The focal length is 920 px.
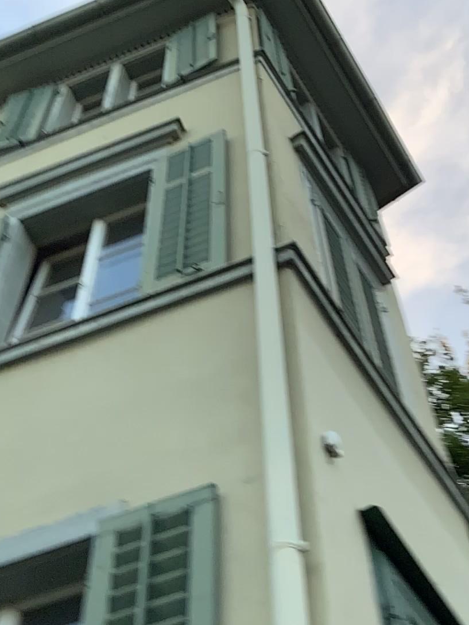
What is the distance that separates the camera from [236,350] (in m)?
3.99

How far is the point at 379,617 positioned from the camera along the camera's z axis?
318 centimetres

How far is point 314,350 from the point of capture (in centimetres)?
398

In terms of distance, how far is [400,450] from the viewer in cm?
463

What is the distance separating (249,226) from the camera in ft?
14.9

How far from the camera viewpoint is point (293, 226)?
474 cm

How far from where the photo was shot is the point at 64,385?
4328 mm

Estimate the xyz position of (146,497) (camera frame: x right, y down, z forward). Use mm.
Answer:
(-328, 690, 3480)

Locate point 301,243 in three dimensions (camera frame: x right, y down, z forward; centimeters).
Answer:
(34, -35, 464)

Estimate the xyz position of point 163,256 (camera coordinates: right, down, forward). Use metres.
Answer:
(-0.38, -0.30, 4.91)

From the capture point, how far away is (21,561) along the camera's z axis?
11.6 ft

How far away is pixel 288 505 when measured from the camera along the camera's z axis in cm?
302
